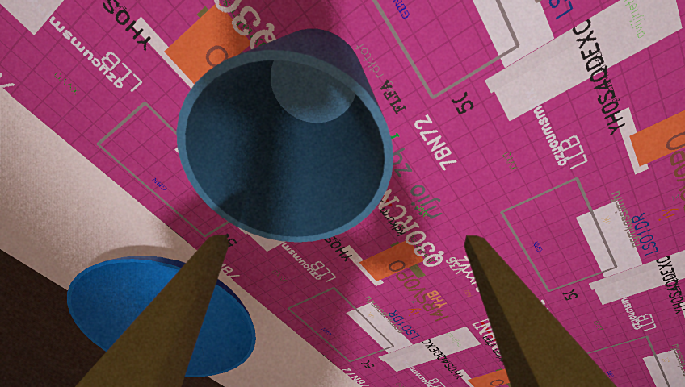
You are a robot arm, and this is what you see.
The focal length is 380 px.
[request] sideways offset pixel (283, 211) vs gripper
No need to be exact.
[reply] 28 millimeters to the left.
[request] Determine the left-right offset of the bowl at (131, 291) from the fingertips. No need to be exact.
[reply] 180 millimeters to the left.
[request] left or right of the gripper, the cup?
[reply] Left.
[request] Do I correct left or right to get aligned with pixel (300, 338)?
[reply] Left.
